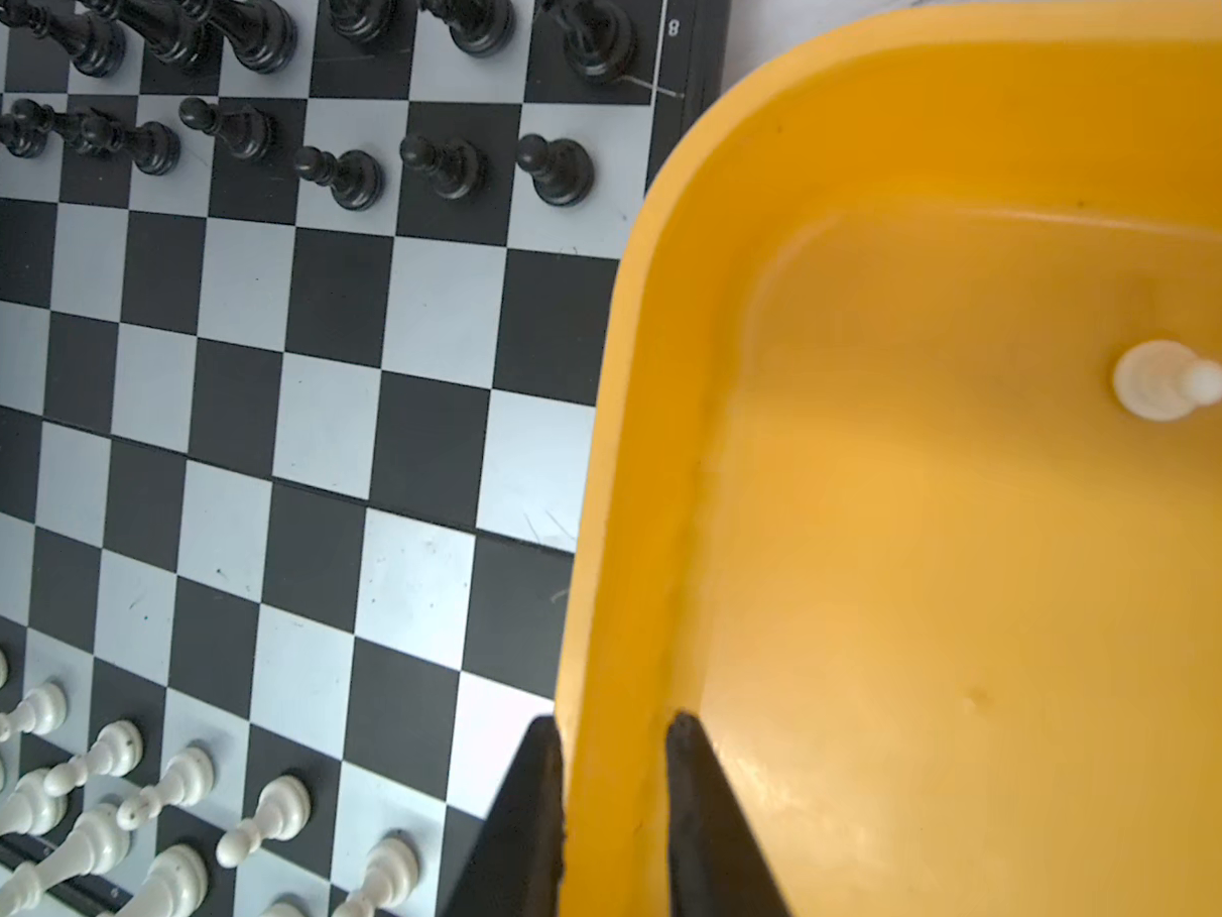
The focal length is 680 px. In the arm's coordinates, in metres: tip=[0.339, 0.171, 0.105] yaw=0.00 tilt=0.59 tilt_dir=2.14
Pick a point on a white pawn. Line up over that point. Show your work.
White pawn: at (279, 817)
Going straight down, the gripper lands at: (711, 581)
Error right in the image ≈ -0.122 m
Error up in the image ≈ -0.069 m
Image right, in the arm's axes = (cos(yaw), sin(yaw)) = (cos(0.00), sin(0.00)) = (1.000, 0.000)
Image up, in the arm's axes = (-sin(yaw), cos(yaw)) = (0.000, 1.000)
Move = error right * image right + error up * image up = -0.122 * (1.000, 0.000) + (-0.069) * (0.000, 1.000) = (-0.122, -0.069) m
New position = tip + move = (0.339, 0.171) + (-0.122, -0.069) = (0.217, 0.102) m
Length of the move = sqrt((-0.122)^2 + (-0.069)^2) = 0.140 m
Lined up before moving (within 0.02 m)? 0.140 >= 0.02, so no
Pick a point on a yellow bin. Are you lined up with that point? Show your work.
Yellow bin: at (1146, 704)
Going straight down, the gripper lands at: (711, 581)
Error right in the image ≈ 0.094 m
Error up in the image ≈ -0.017 m
Image right, in the arm's axes = (cos(yaw), sin(yaw)) = (cos(0.00), sin(0.00)) = (1.000, 0.000)
Image up, in the arm's axes = (-sin(yaw), cos(yaw)) = (0.000, 1.000)
Move = error right * image right + error up * image up = 0.094 * (1.000, 0.000) + (-0.017) * (0.000, 1.000) = (0.094, -0.017) m
New position = tip + move = (0.339, 0.171) + (0.094, -0.017) = (0.433, 0.154) m
Length of the move = sqrt(0.094^2 + (-0.017)^2) = 0.096 m
Lined up (within 0.02 m)? 0.096 >= 0.02, so no
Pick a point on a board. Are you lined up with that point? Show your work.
Board: at (245, 435)
Going straight down, the gripper lands at: (711, 581)
Error right in the image ≈ -0.142 m
Error up in the image ≈ 0.034 m
Image right, in the arm's axes = (cos(yaw), sin(yaw)) = (cos(0.00), sin(0.00)) = (1.000, 0.000)
Image up, in the arm's axes = (-sin(yaw), cos(yaw)) = (0.000, 1.000)
Move = error right * image right + error up * image up = -0.142 * (1.000, 0.000) + 0.034 * (0.000, 1.000) = (-0.142, 0.034) m
New position = tip + move = (0.339, 0.171) + (-0.142, 0.034) = (0.197, 0.205) m
Length of the move = sqrt((-0.142)^2 + 0.034^2) = 0.146 m
Lined up (within 0.02 m)? 0.146 >= 0.02, so no
